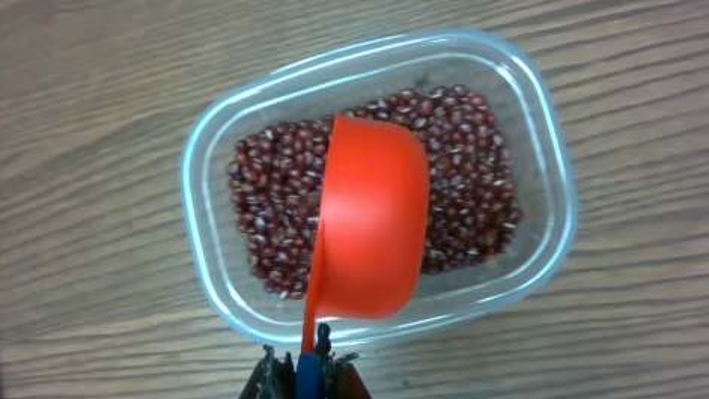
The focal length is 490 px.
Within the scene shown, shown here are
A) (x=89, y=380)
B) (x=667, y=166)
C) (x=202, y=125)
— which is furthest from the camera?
(x=89, y=380)

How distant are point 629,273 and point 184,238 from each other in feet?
0.805

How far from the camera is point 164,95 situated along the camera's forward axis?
0.291 metres

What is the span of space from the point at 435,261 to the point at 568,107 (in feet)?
0.362

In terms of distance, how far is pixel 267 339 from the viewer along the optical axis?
201mm

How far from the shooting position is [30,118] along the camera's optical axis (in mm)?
300

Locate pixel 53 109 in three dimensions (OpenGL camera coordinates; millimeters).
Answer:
(-192, 58, -298)

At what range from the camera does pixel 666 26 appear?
0.870 feet

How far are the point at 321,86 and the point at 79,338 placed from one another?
21.9 centimetres

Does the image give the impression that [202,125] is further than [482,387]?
No

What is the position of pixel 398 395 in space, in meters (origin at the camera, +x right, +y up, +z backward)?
(0.023, -0.108, -0.268)

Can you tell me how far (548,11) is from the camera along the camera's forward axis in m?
0.271

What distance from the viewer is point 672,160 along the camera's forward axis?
26.1 centimetres

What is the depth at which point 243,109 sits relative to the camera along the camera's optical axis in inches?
8.42

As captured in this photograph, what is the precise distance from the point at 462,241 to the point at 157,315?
0.183 metres

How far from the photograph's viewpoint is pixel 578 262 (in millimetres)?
263

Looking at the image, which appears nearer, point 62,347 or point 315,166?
point 315,166

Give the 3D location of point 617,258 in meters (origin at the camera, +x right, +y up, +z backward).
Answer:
(0.136, -0.031, -0.261)

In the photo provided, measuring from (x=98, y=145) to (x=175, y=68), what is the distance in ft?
0.224

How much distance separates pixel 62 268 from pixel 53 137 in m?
0.083

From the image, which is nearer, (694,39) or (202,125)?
(202,125)

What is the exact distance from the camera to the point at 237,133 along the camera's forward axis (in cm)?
22.5

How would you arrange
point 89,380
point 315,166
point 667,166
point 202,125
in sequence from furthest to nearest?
1. point 89,380
2. point 667,166
3. point 315,166
4. point 202,125
